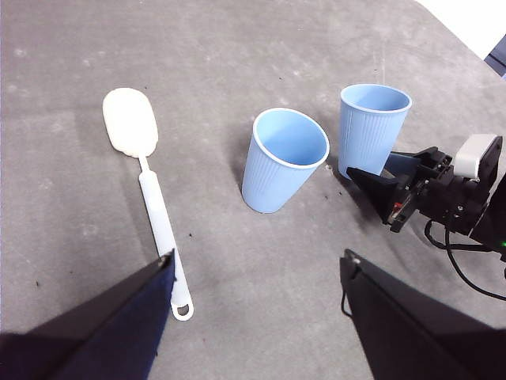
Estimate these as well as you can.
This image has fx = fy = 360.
Imagine wiping the image blank with a sideways stroke beginning at the left border. Does the handle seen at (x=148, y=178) vanish ahead of the centre point?

yes

Would you need to add to the handle's x-coordinate to reach the centre's x?

yes

